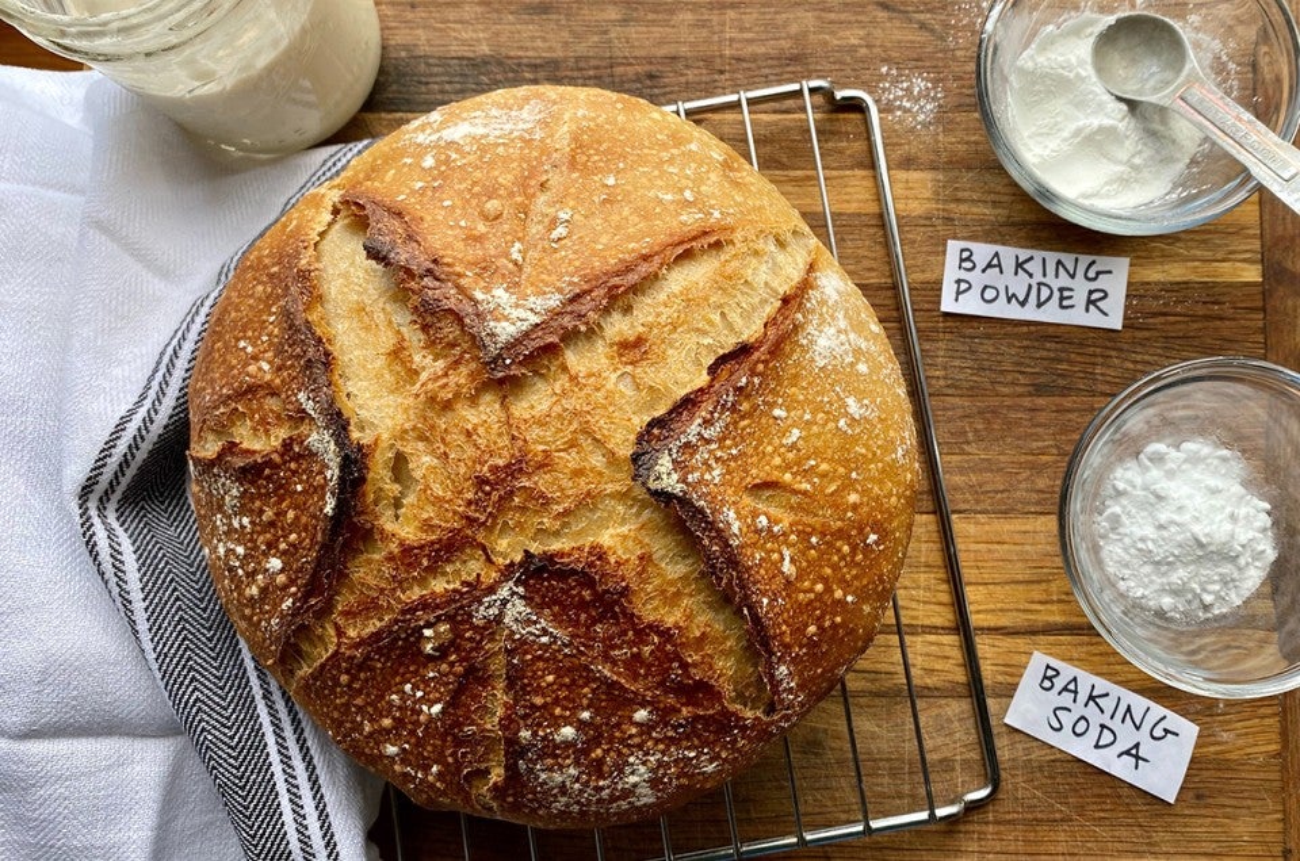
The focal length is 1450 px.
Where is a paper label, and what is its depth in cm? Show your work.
Position in the image: (1104, 726)
Endpoints: (1020, 684), (1186, 766)
Span in the image = √((1186 − 1020)² + (766 − 684)²) = 185 px
Real span ≈ 6.8 cm
Distance from the camera = focal length × real span ÷ span in the image = 1450 × 6.8 ÷ 185 = 53.3 cm
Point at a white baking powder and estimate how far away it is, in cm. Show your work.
Position in the image: (1090, 125)
Endpoints: (1020, 56), (1163, 195)
Span in the image = √((1163 − 1020)² + (195 − 56)²) = 199 px
Real span ≈ 7.1 cm
Distance from the camera = focal length × real span ÷ span in the image = 1450 × 7.1 ÷ 199 = 51.7 cm
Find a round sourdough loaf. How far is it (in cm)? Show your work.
Position in the image: (553, 460)
Endpoints: (358, 157), (742, 764)
Span in the image = √((742 − 358)² + (764 − 157)²) = 718 px
Real span ≈ 21.0 cm
Distance from the camera = focal length × real span ÷ span in the image = 1450 × 21.0 ÷ 718 = 42.4 cm
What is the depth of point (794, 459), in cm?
41.9
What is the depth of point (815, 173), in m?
0.543
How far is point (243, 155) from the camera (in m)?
0.522
